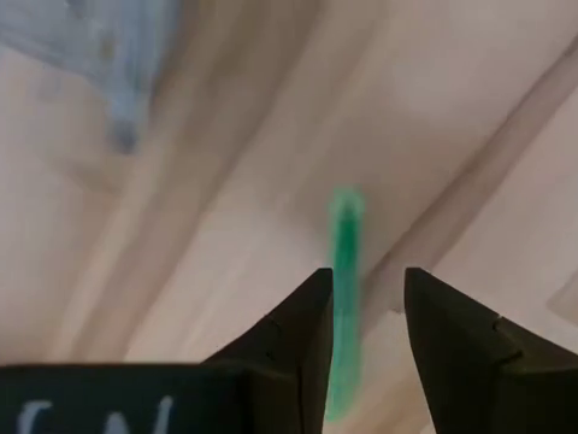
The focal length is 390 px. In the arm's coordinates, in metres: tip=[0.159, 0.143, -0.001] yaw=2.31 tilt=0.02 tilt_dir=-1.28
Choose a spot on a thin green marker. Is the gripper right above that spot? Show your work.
Thin green marker: at (343, 261)
Going straight down, the gripper lands at: (369, 258)
Gap right in the image ≈ -0.008 m
Gap up in the image ≈ -0.001 m
Image right, in the arm's axes = (cos(yaw), sin(yaw)) = (cos(2.31), sin(2.31)) = (-0.674, 0.739)
Image up, in the arm's axes = (-sin(yaw), cos(yaw)) = (-0.739, -0.674)
Move = gap right · image right + gap up · image up = -0.008 · (-0.674, 0.739) + (-0.001) · (-0.739, -0.674) = (0.006, -0.005) m
New position = tip + move = (0.159, 0.143) + (0.006, -0.005) = (0.165, 0.138) m
Length of the move = √(0.006² + (-0.005)²) = 0.008 m
Lined up (within 0.02 m)? 0.008 < 0.02, so yes
